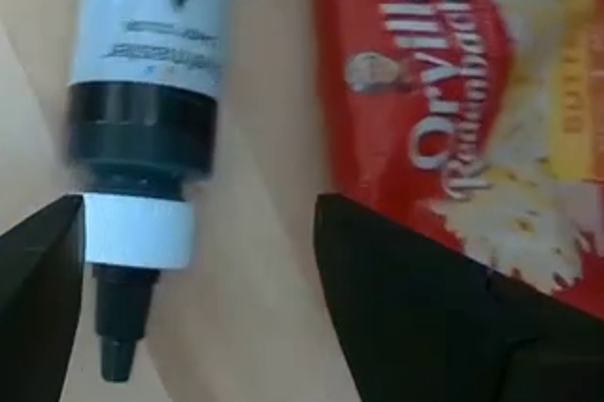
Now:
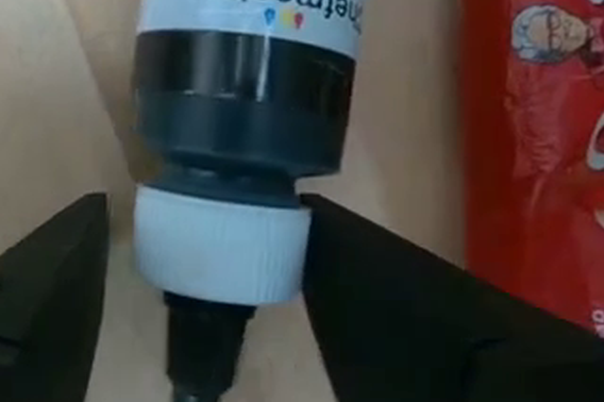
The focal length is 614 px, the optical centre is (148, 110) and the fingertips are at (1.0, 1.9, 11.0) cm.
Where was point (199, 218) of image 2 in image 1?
[112, 207]
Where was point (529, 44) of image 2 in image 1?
[358, 80]
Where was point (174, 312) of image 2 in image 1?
[100, 282]
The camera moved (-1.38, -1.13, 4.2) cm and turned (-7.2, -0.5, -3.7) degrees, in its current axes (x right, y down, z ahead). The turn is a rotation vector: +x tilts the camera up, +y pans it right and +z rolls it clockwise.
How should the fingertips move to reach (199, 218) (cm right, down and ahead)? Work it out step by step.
Match in image 1: (112, 207)
Lens distortion: small
Without the rotation = (112, 207) rotated by (7.2, 0.5, 3.7) degrees = (114, 127)
Disparity in y = 127 − 218 = -91 px
Pixels from centre = 127 − 110 = 17 px
Depth = (focal length × move down − pixels from centre × move ahead) ÷ disparity = (614 × (-1.13) − 17 × 4.2) ÷ (-91) = (-693.82 − 71.4) ÷ (-91) = -765.22 ÷ (-91) = 8.4 cm
Right of the camera = (x − centre x) × depth ÷ focal length = (199 − 148) × 8.4 ÷ 614 = 0.7 cm
Down from the camera = (y − centre y) × depth ÷ focal length = (218 − 110) × 8.4 ÷ 614 = 1.5 cm
From the fingertips = (right, down, depth) − fingertips = (0.7, 1.5, 8.4) − (1.0, 1.9, 11.0) = (-0.3, -0.4, -2.6) cm
Would the fingertips close on that exact spot? maybe
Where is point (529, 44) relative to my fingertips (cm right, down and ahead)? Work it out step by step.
Match in image 1: (358, 80)
Lens distortion: small
Without the rotation = (358, 80) rotated by (7.2, 0.5, 3.7) degrees = (371, 16)
Disparity in x = 371 − 529 = -158 px
Pixels from centre = 371 − 148 = 223 px
Depth = (focal length × move right − pixels from centre × move ahead) ÷ disparity = (614 × (-1.38) − 223 × 4.2) ÷ (-158) = (-847.32 − 936.6) ÷ (-158) = -1783.92 ÷ (-158) = 11.3 cm
Right of the camera = (x − centre x) × depth ÷ focal length = (529 − 148) × 11.3 ÷ 614 = 7.0 cm
Down from the camera = (y − centre y) × depth ÷ focal length = (44 − 110) × 11.3 ÷ 614 = -1.2 cm
From the fingertips = (right, down, depth) − fingertips = (7.0, -1.2, 11.3) − (1.0, 1.9, 11.0) = (6.0, -3.1, 0.3) cm
Would the fingertips close on that exact spot? no
